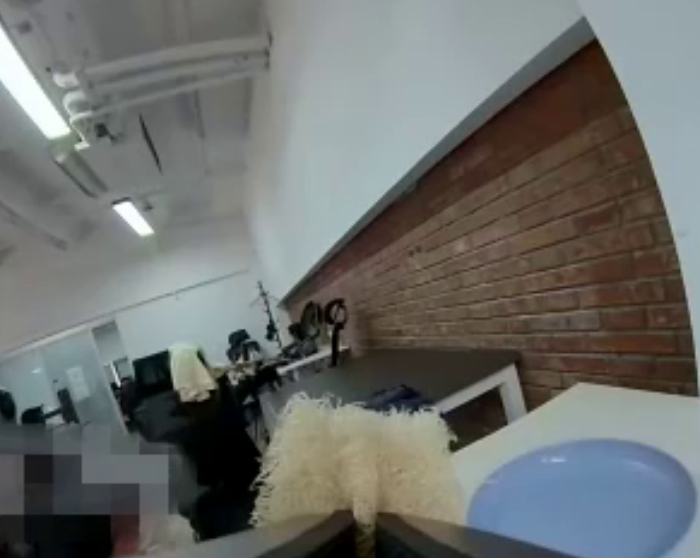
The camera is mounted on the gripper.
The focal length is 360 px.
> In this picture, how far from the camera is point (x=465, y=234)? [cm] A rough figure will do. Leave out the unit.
122
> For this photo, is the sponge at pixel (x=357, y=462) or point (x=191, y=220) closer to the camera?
sponge at pixel (x=357, y=462)
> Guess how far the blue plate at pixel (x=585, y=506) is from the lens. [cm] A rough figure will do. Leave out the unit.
32
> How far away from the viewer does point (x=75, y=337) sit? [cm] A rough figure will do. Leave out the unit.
454
